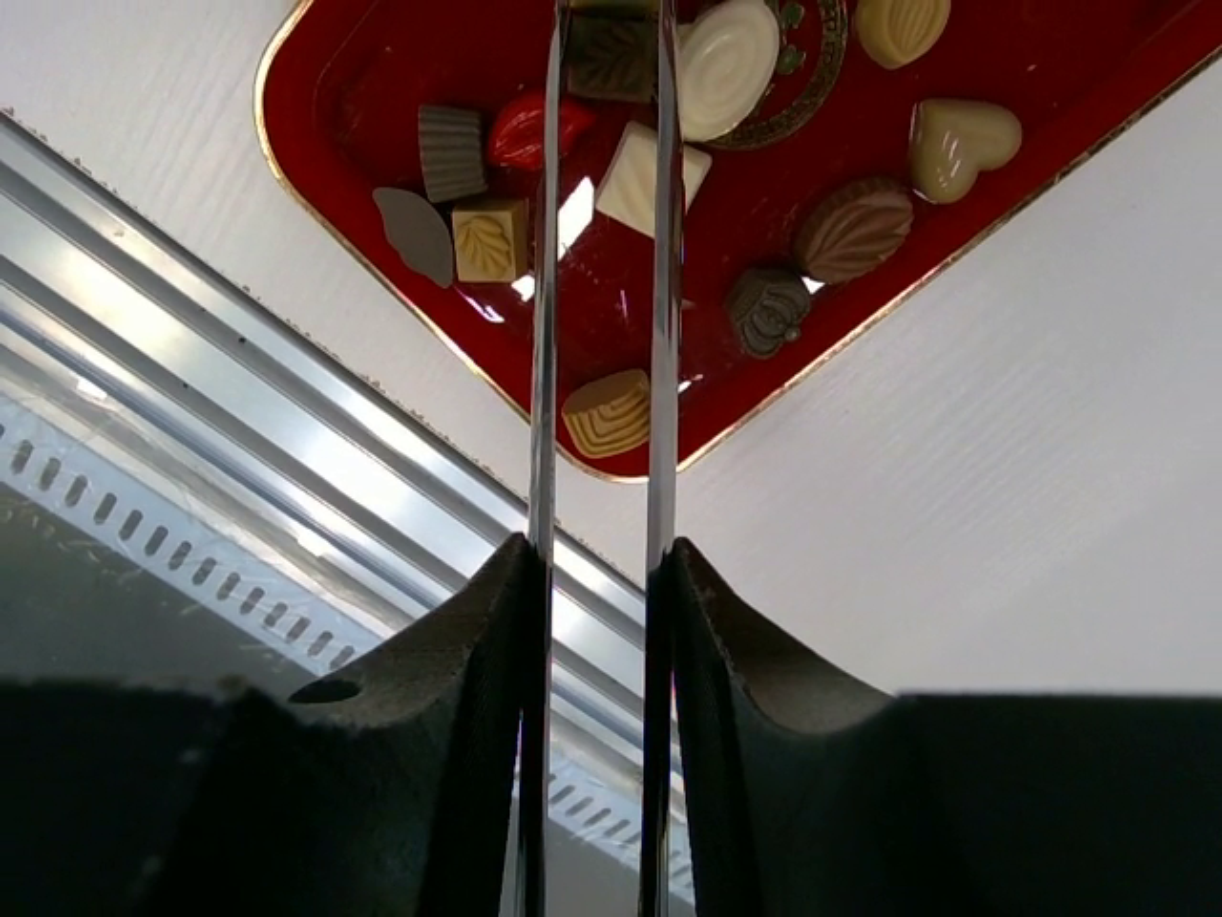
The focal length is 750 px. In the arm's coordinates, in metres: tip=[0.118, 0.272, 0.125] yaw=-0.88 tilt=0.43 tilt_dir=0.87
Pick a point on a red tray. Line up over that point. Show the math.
Red tray: at (350, 67)
Spot straight below the gripper: (628, 390)
Gap right in the picture ≈ -0.082 m
Gap up in the picture ≈ 0.088 m
Picture right, in the arm's axes = (cos(yaw), sin(yaw)) = (cos(-0.88), sin(-0.88)) = (0.637, -0.771)
Picture up, in the arm's axes = (-sin(yaw), cos(yaw)) = (0.771, 0.637)
Move = gap right × picture right + gap up × picture up = -0.082 × (0.637, -0.771) + 0.088 × (0.771, 0.637) = (0.016, 0.119) m
Target = tip + move = (0.118, 0.272) + (0.016, 0.119) = (0.134, 0.391) m
Distance to move = √(0.016² + 0.119²) = 0.120 m
Lined up before moving (within 0.02 m)? 0.120 ≥ 0.02, so no
